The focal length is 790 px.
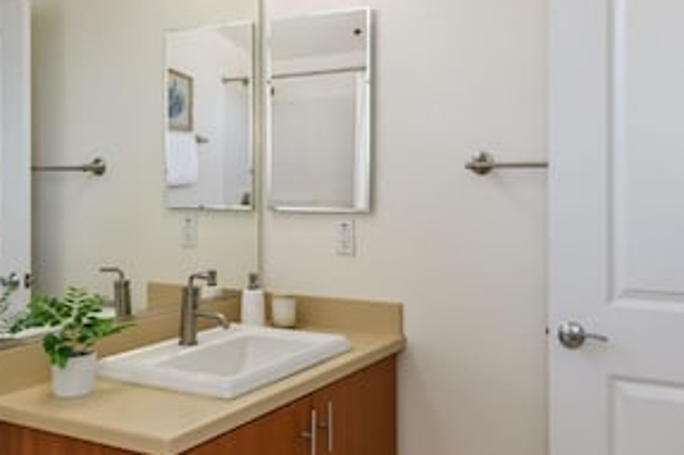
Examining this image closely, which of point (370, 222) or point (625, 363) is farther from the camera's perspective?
point (370, 222)

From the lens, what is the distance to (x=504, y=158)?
2370 millimetres

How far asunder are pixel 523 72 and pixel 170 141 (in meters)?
1.05

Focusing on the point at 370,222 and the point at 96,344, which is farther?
the point at 370,222

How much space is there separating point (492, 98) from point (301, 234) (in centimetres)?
76

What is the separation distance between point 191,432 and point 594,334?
3.68ft

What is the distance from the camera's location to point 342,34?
8.37 ft

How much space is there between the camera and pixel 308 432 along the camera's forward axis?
2012 millimetres

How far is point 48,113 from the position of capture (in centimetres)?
186

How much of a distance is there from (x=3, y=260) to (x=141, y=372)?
420 mm

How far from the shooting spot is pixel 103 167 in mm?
2073

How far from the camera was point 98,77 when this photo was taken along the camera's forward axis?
6.76 ft

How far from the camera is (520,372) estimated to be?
239cm

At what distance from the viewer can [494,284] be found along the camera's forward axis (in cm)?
241

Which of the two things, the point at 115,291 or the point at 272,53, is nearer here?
the point at 115,291

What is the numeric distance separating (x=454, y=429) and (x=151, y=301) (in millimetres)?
995

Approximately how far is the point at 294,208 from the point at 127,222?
67 centimetres

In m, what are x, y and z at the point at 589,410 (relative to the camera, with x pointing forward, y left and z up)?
(2.16, -0.62, -0.47)

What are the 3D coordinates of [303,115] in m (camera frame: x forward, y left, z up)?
(2.64, 0.13, 0.38)

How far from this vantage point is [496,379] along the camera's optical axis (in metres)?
2.42

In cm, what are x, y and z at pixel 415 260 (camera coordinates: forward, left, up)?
(251, -22, -10)
